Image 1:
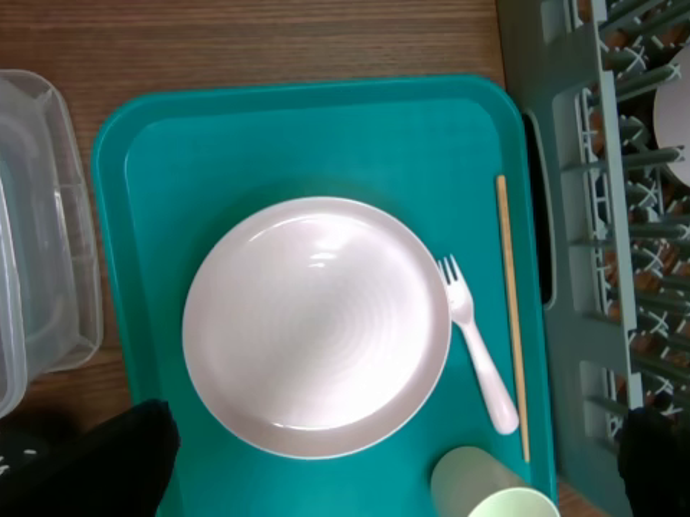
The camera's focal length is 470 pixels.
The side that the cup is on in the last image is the right.
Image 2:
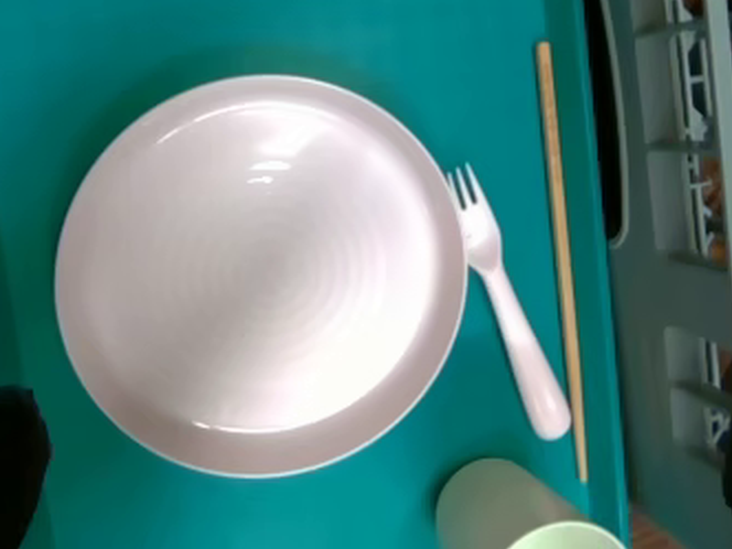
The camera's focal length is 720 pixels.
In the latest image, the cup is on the right.
